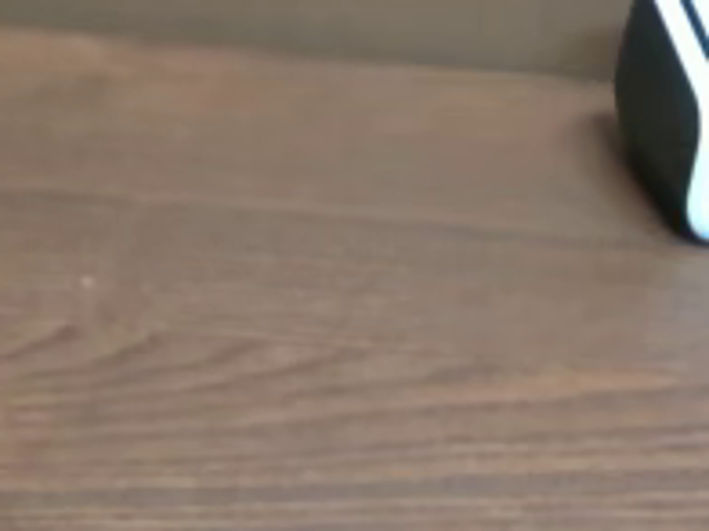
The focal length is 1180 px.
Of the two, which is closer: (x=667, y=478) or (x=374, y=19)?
(x=667, y=478)

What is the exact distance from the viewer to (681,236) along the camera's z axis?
51.5cm

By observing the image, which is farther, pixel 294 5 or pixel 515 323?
pixel 294 5

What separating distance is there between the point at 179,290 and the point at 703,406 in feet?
0.60

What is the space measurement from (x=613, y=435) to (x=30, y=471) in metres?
0.19

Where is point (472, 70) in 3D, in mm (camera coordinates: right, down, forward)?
(60, -104, 633)

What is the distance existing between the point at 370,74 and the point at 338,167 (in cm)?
10.7

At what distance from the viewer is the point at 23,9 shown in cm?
61.4

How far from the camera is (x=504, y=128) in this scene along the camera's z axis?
1.908ft

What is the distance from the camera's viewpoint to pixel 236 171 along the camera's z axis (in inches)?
19.91

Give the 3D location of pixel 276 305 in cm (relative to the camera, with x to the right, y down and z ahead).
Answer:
(-2.9, 1.4, 42.7)

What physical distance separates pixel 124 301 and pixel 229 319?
0.04 metres

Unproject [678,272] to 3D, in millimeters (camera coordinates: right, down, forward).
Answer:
(125, 2, 488)

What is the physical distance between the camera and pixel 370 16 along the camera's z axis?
0.63 metres

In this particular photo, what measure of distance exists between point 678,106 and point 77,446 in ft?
0.96

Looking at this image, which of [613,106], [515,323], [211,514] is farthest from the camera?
[613,106]

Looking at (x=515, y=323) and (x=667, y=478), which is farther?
(x=515, y=323)

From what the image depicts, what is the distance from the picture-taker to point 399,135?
55.8 centimetres

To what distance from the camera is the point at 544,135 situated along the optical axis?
0.58 meters

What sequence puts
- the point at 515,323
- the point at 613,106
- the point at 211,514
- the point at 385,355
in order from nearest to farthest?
1. the point at 211,514
2. the point at 385,355
3. the point at 515,323
4. the point at 613,106

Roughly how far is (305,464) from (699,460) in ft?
0.42

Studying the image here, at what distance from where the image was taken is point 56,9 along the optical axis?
615 mm

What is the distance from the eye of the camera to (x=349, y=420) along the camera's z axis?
1.251ft
